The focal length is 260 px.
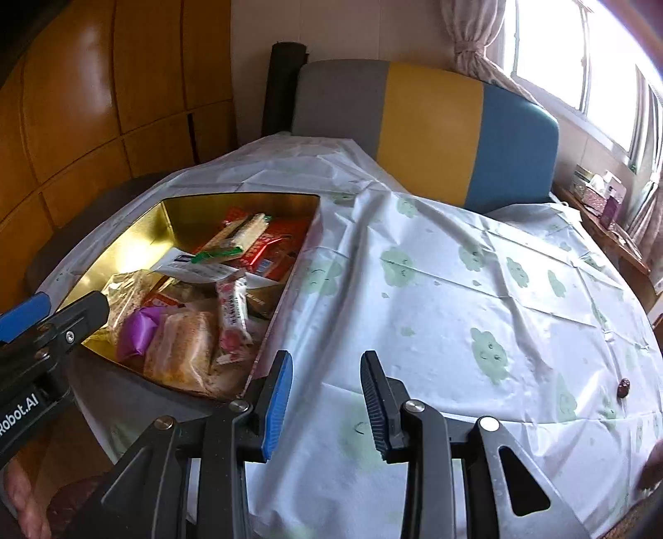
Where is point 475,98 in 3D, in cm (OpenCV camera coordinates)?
(55.2, -70.1, 61.4)

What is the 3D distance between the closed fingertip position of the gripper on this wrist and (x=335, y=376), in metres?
0.074

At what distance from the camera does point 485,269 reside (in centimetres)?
30.6

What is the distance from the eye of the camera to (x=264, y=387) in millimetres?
86

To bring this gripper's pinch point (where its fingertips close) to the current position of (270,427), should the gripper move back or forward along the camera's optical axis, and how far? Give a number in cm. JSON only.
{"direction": "back", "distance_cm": 5.9}

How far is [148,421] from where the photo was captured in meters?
0.153

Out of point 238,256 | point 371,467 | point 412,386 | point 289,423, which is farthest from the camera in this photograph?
point 238,256

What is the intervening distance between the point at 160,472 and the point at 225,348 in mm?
144

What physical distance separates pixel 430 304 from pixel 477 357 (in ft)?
0.253

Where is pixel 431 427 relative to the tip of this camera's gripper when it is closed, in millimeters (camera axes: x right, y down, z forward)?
(31, 5, -65)

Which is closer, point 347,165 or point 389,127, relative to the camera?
point 347,165

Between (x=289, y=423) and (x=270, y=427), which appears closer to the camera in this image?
(x=270, y=427)

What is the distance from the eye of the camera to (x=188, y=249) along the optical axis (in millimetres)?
319

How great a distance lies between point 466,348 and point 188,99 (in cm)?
135.4

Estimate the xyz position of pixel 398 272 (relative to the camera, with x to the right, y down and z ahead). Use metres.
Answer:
(0.085, -0.020, 0.287)

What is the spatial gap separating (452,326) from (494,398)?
87 millimetres

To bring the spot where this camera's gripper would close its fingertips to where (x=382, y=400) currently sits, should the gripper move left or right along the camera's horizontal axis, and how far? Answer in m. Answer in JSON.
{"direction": "right", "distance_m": 0.019}

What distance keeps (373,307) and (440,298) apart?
8.3 centimetres

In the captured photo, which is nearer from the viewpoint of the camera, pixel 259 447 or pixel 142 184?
pixel 259 447

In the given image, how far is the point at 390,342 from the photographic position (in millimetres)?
221

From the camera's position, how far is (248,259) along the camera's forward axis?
253mm

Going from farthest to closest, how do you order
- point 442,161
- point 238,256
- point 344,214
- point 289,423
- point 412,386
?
point 442,161 > point 344,214 > point 238,256 > point 412,386 > point 289,423

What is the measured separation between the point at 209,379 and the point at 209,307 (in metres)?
0.066

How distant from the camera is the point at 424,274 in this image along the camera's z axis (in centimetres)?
28.9

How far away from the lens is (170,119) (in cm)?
77.3

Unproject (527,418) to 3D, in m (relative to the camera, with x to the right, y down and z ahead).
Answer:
(0.190, 0.122, 0.160)

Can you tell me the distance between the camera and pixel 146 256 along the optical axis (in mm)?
313
